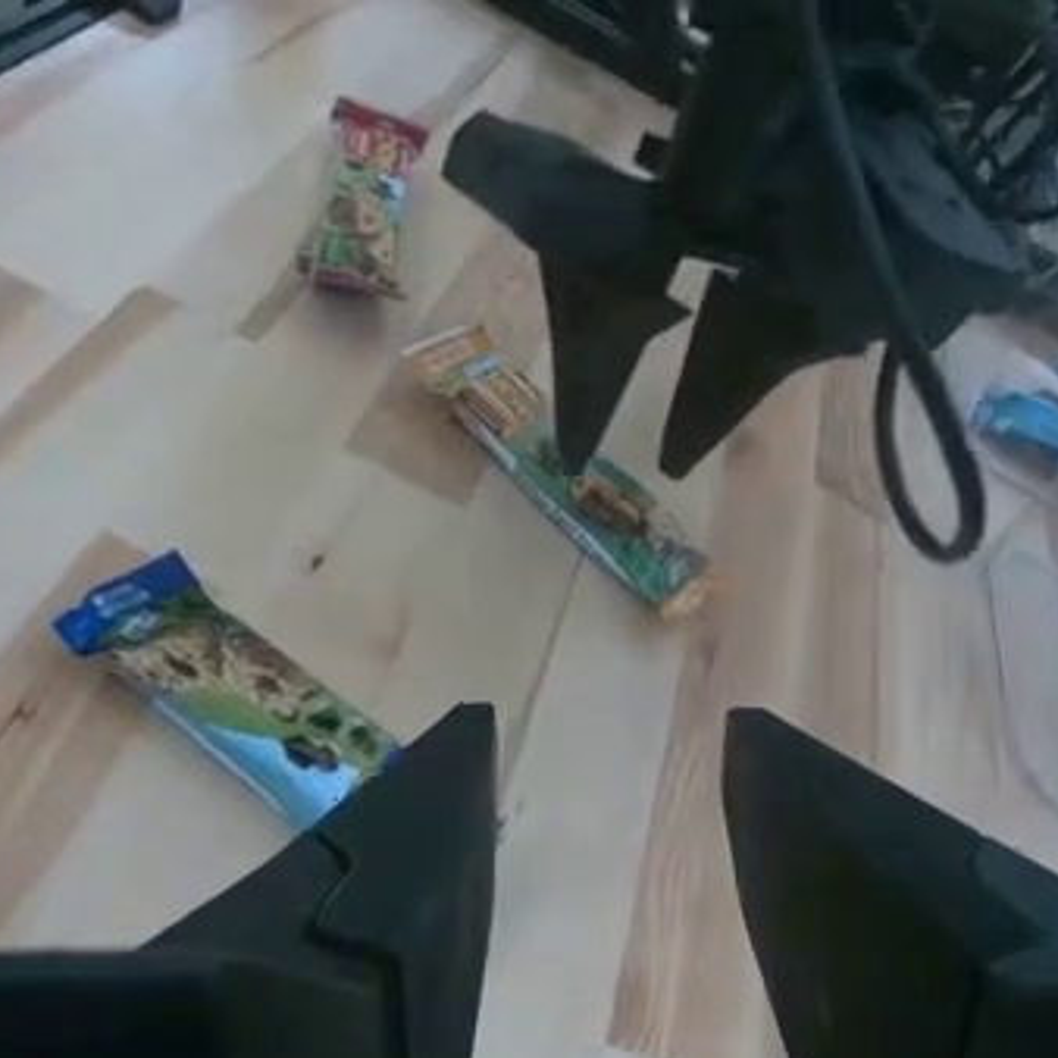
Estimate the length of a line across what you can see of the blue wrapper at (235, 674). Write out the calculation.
Real size ≈ 2.9 cm
Opposite edges: (188, 730), (265, 640)
Size in the image = sqrt((265 - 188)^2 + (730 - 640)^2) = 118 px
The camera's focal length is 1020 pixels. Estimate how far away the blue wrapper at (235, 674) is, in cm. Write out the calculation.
Distance from the camera = focal length * real size / size in the image = 1020 * 2.9 / 118 = 25.1 cm
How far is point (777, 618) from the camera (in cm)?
37.9
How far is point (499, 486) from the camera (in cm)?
36.1
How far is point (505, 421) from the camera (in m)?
0.36
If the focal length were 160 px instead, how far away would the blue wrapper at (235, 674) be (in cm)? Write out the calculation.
Distance from the camera = focal length * real size / size in the image = 160 * 2.9 / 118 = 3.9 cm
